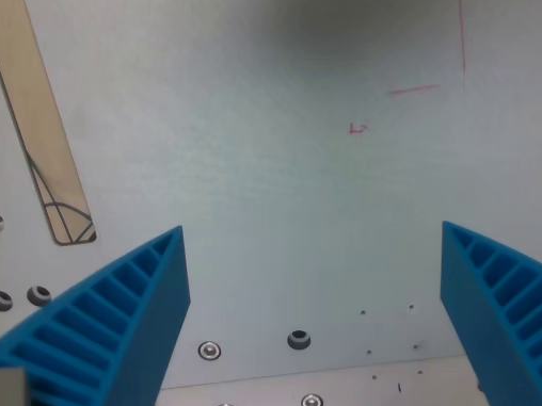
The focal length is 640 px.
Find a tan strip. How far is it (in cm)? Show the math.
Location: (27, 91)
Edge pixels: (6, 93), (48, 79)
Size in the image = sqrt((48 - 6)^2 + (93 - 79)^2) = 44 px
Physical size: about 3.7 cm
Depth = focal length * physical size / size in the image = 640 * 3.7 / 44 = 53.8 cm
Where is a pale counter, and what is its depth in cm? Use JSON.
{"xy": [229, 144], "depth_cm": 53.3}
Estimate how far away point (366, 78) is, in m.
0.506
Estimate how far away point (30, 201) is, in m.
0.559
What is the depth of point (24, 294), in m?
0.603
